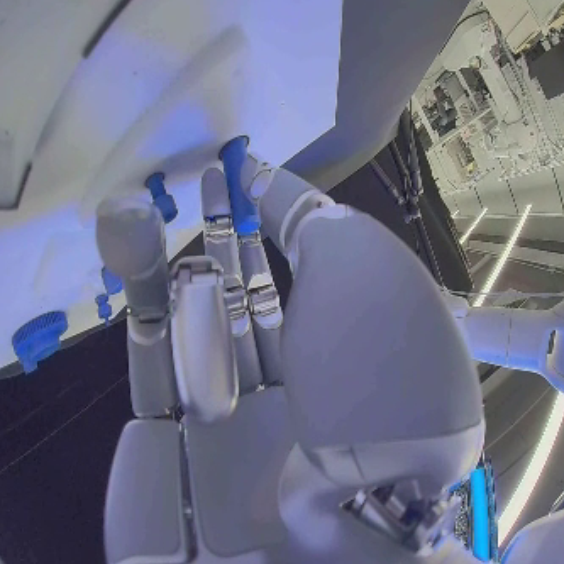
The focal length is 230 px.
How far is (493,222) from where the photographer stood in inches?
124.98

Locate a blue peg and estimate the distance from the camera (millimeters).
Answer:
(234, 182), 119 millimeters

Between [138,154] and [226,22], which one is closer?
[226,22]

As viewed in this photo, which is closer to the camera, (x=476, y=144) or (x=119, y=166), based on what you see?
(x=119, y=166)

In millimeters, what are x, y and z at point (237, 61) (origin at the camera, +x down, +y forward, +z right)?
(-72, 76, -20)

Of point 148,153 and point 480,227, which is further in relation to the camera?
point 480,227

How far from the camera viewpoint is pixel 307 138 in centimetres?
19.5

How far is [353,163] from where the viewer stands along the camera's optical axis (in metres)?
0.459

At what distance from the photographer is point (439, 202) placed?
125.7 cm

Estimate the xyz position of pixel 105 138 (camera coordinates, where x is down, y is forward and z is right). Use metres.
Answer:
(-0.041, 0.066, -0.068)

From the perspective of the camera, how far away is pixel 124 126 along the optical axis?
0.067 metres

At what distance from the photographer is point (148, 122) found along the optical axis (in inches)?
2.91

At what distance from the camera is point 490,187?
2.861 metres

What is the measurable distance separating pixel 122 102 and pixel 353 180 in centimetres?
64.0

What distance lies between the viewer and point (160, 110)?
0.238 feet

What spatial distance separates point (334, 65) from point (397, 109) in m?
0.243

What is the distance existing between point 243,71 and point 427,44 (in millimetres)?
190

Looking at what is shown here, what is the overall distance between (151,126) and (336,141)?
23.3 centimetres
